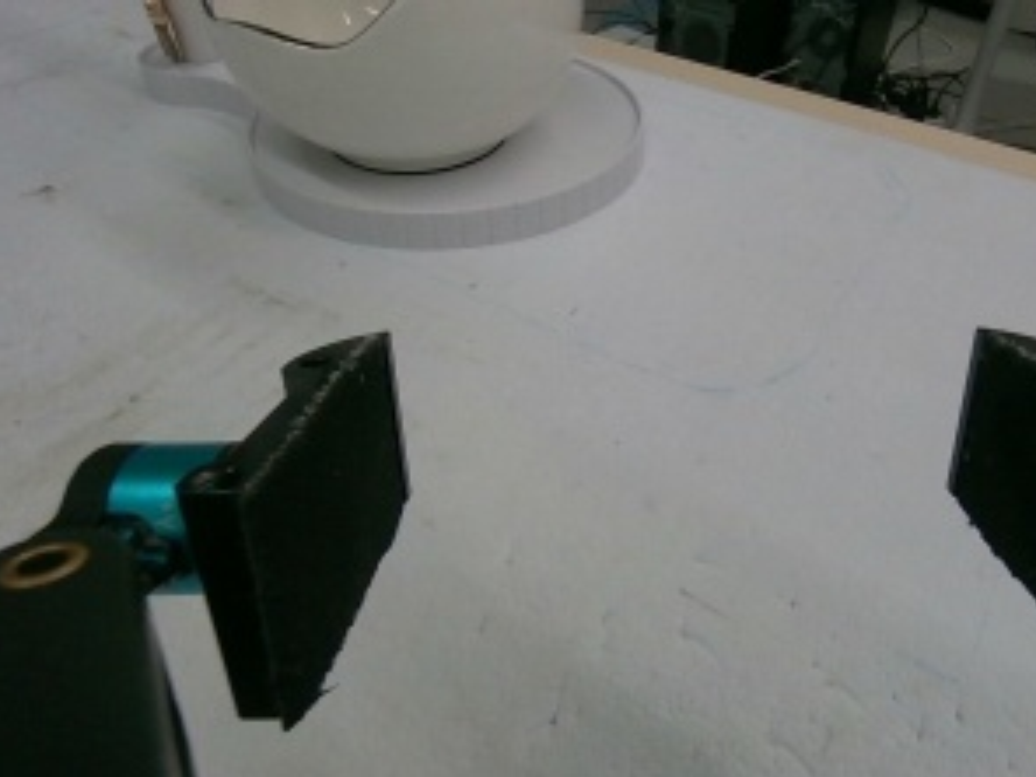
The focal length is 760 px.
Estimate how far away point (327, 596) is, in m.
0.087
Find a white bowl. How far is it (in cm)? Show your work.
Position in the image: (404, 82)
Edges: (239, 85), (558, 85)
Size in pixels = 558 - 239 = 319 px
True size ≈ 11.0 cm
Distance from the camera = focal length · true size / size in pixels = 760 · 11.0 / 319 = 26.2 cm
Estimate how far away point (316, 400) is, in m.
0.088
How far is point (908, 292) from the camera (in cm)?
27.1
